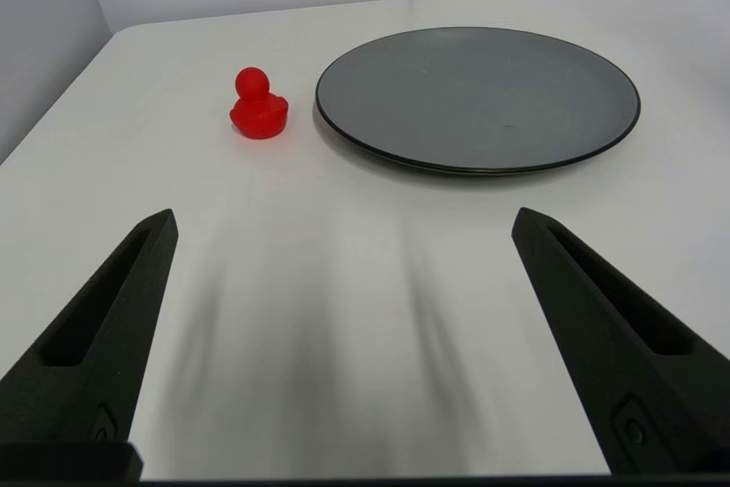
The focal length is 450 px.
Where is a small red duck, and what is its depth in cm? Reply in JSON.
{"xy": [259, 109], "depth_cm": 33.4}
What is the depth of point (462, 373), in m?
0.19
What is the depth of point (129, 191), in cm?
31.2
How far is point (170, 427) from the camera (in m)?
0.18
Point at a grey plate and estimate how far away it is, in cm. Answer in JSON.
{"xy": [487, 100], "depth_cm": 34.2}
